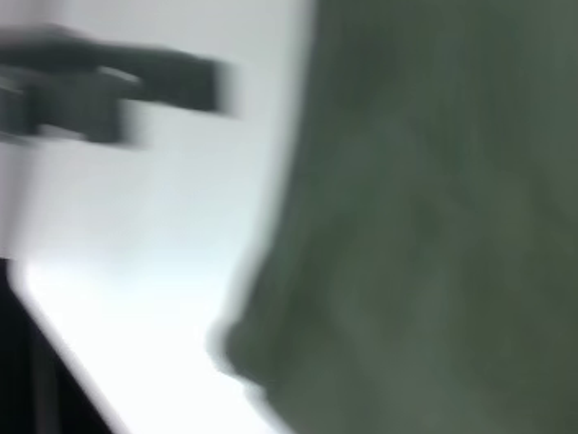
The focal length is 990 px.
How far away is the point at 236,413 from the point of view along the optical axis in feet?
1.556

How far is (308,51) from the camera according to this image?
455 millimetres

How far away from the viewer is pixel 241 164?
506 millimetres

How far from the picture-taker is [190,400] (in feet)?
1.703

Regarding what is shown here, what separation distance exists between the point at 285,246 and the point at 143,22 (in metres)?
0.273

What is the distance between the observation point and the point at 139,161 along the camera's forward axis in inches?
24.84

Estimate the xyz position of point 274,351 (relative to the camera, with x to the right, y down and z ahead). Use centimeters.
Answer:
(-0.6, 5.9, 43.1)

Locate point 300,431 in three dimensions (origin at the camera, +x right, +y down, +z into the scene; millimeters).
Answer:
(5, 88, 404)

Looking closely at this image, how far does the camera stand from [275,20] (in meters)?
0.491

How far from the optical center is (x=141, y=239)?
2.000 feet

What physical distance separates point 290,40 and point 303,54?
0.71 inches

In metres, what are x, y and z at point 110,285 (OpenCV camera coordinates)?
(-0.116, 0.045, 0.648)

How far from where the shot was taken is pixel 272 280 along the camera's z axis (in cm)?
44.5

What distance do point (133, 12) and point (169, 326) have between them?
0.773ft

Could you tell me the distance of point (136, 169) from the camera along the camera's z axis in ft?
2.082
